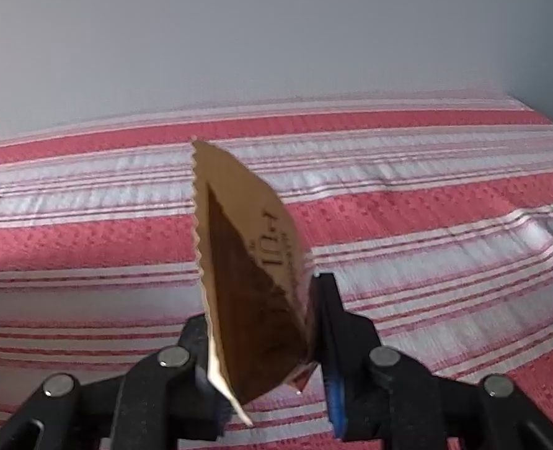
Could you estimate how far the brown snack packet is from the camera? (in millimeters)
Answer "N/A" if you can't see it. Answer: Close to 78mm.
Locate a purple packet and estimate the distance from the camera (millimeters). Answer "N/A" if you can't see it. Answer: N/A
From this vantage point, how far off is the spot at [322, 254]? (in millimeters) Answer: The spot at [322, 254] sits about 235mm away.
